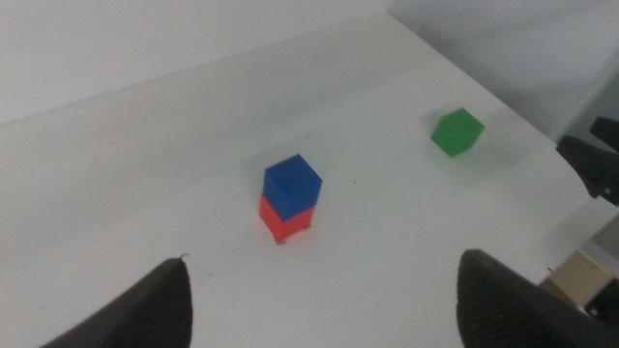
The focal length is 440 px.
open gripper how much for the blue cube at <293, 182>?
2.7 inches
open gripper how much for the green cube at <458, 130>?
2.6 inches
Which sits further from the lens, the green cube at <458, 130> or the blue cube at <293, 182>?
The green cube
